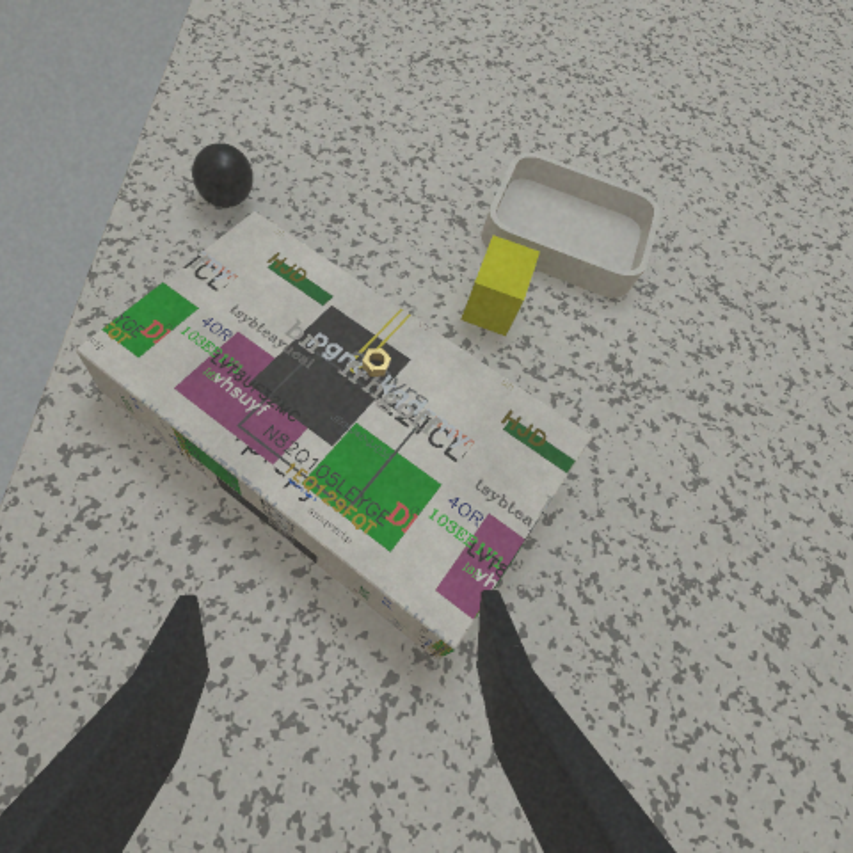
Robot, how far up or down in your own frame do you need to shift to line up with the tray near (574, 223)?
A) 2.9 inches up
B) 2.9 inches down
A) 2.9 inches up
From the wrist camera view, how far is the nut near (377, 356) from the fingertips?
A) 7.5 inches
B) 13.5 inches
C) 4.2 inches
D) 24.0 inches
A) 7.5 inches
Ignoring left-right and up-down, how far ahead of the fingers along the tool axis is the ball near (223, 175)?
A) 18.7 inches
B) 11.8 inches
B) 11.8 inches
